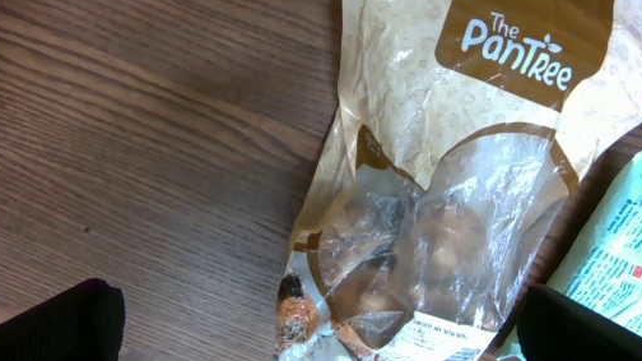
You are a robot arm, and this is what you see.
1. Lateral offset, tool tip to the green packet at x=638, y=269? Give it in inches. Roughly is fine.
6 inches to the right
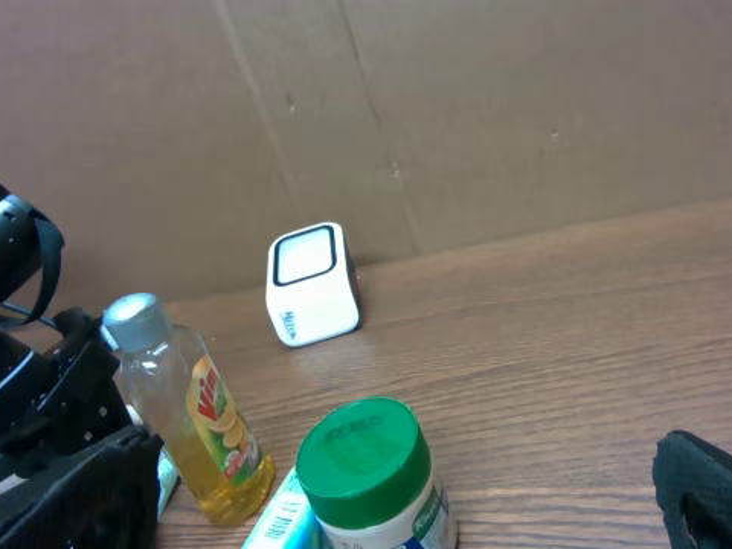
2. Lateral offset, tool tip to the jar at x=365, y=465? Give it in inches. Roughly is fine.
1 inch to the left
